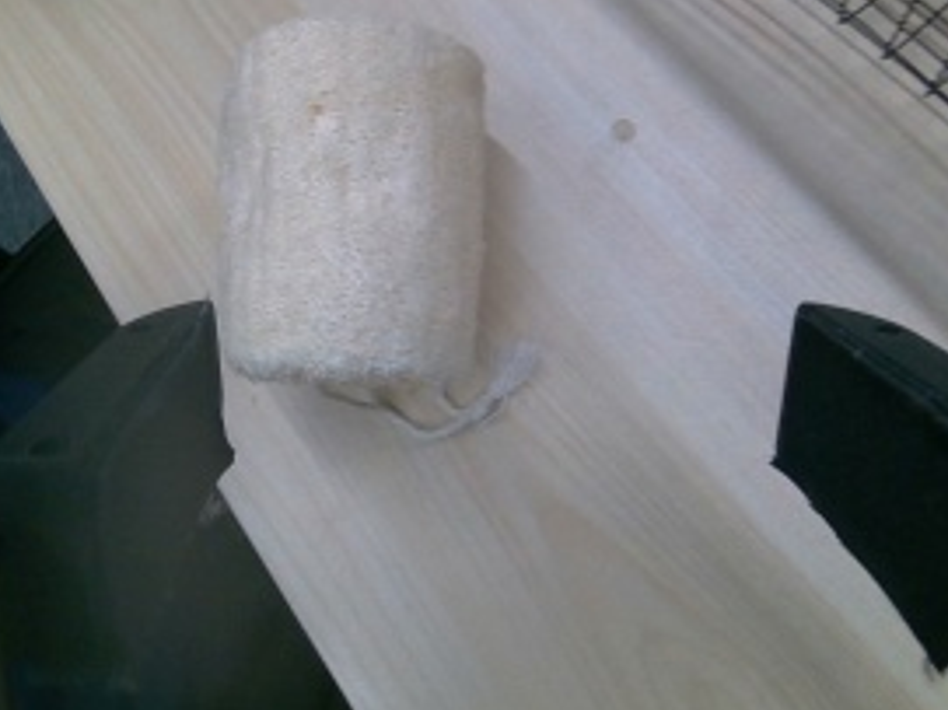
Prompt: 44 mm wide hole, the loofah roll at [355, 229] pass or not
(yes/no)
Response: No.

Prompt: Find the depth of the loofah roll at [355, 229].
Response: Around 15.8 cm.

